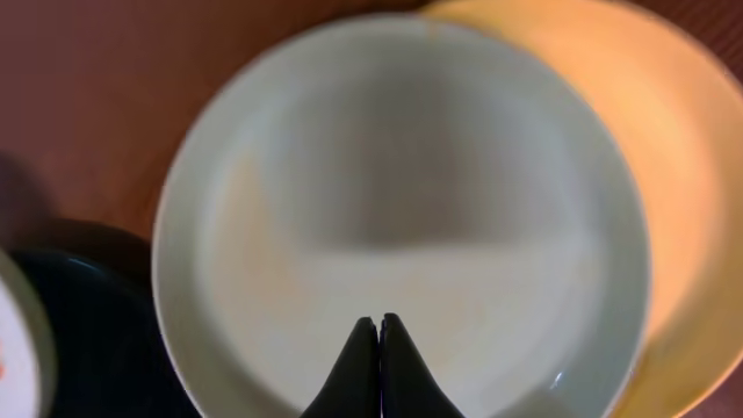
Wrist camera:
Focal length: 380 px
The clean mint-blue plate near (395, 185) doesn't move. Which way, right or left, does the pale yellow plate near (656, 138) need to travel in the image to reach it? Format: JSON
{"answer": "left"}
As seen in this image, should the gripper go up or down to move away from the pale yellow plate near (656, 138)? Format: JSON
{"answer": "down"}
